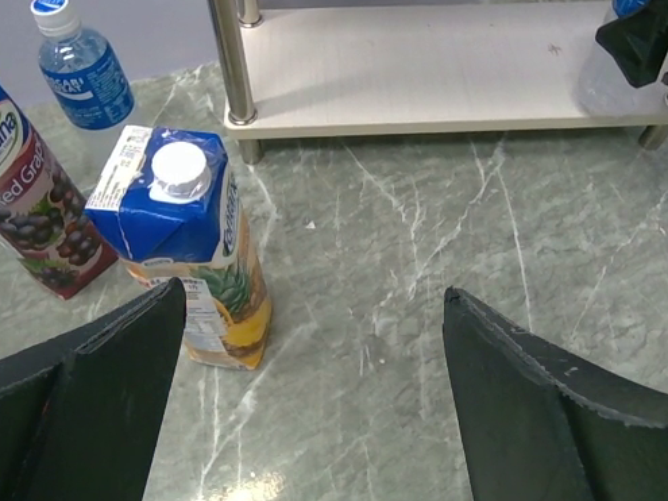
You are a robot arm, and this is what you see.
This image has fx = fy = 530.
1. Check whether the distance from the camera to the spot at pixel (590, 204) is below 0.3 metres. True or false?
False.
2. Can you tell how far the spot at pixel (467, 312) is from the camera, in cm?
Depth: 12.5 centimetres.
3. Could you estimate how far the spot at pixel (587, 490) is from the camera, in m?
Roughly 0.066 metres from the viewpoint.
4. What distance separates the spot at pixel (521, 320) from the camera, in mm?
493 millimetres.
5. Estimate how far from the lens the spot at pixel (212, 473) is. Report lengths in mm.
426 millimetres.
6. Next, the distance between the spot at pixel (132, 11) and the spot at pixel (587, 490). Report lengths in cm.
It comes to 66.8 centimetres.
